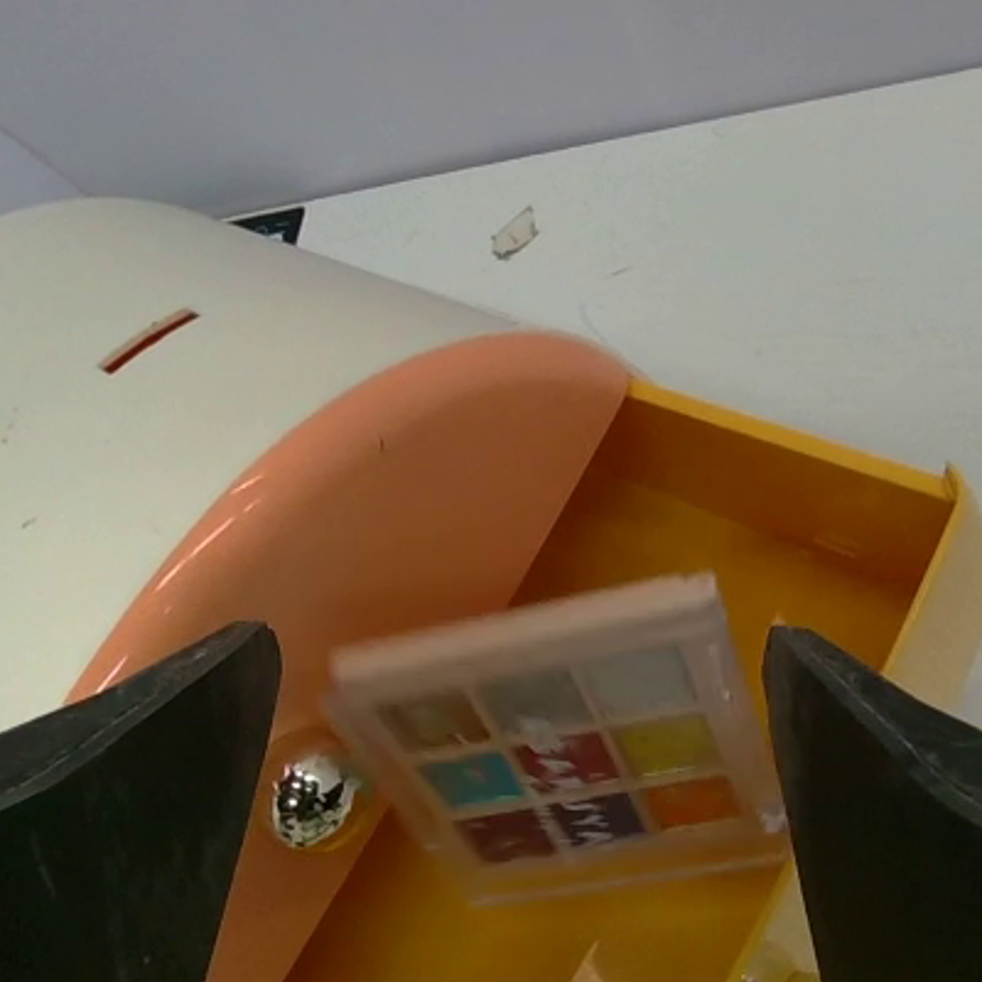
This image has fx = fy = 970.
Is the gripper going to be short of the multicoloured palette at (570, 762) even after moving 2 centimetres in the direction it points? No.
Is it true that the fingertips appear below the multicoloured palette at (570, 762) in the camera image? No.
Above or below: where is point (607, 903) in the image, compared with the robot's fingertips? Below.
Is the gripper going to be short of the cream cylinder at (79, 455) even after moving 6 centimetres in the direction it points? No.
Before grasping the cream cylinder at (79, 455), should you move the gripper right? No.
